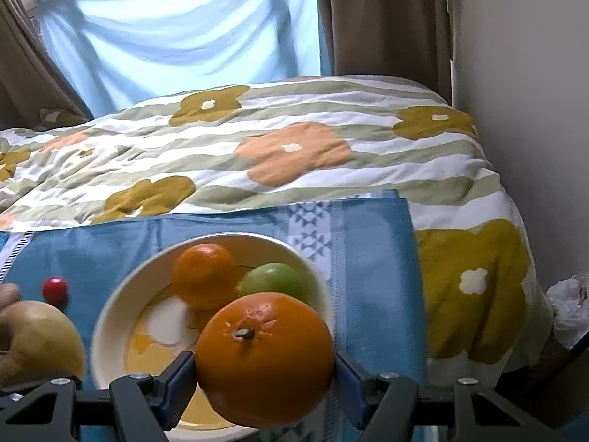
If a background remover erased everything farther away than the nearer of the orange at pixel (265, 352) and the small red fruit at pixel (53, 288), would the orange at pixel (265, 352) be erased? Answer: no
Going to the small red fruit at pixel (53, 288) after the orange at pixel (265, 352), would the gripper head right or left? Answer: left
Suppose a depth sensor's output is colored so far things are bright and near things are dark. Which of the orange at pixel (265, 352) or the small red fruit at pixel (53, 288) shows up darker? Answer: the orange
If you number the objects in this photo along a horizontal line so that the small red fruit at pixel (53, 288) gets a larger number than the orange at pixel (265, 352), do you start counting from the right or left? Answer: right
